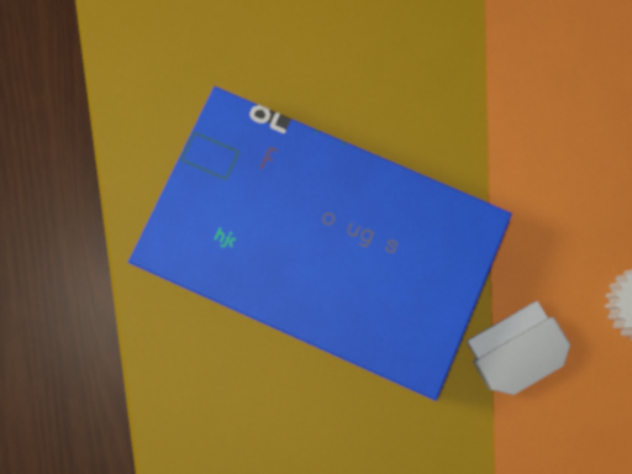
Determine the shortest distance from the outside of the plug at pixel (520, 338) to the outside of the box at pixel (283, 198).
About 0.6cm.
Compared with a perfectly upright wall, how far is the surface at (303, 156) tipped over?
About 90°.
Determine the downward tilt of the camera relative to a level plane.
About 81°.
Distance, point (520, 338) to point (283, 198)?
About 11.4cm.
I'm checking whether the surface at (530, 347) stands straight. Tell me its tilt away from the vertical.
About 90°.
